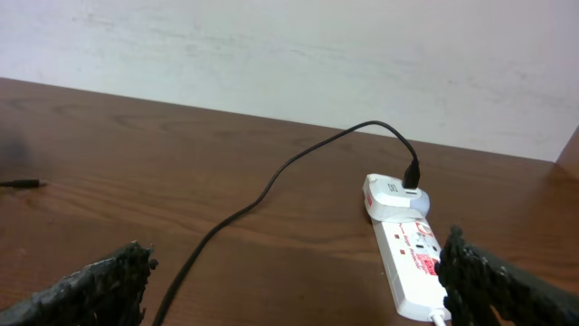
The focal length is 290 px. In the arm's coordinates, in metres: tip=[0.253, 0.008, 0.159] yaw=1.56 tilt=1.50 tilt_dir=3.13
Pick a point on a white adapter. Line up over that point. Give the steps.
White adapter: pixel (396, 205)
Spot straight below the gripper: below the image
Offset right in the image ≈ 0.134 m
Offset up in the image ≈ 0.200 m
Image right, in the arm's axes = (cos(yaw), sin(yaw)) = (cos(1.56), sin(1.56)) = (0.011, 1.000)
Image up, in the arm's axes = (-sin(yaw), cos(yaw)) = (-1.000, 0.011)
Move = offset right × image right + offset up × image up = 0.134 × (0.011, 1.000) + 0.200 × (-1.000, 0.011) = (-0.199, 0.136) m
Target = tip + move = (0.253, 0.008) + (-0.199, 0.136) = (0.054, 0.144) m
Length of the move = √((-0.199)² + 0.136²) = 0.241 m
Lined up already (within 0.02 m)? 0.241 ≥ 0.02, so no
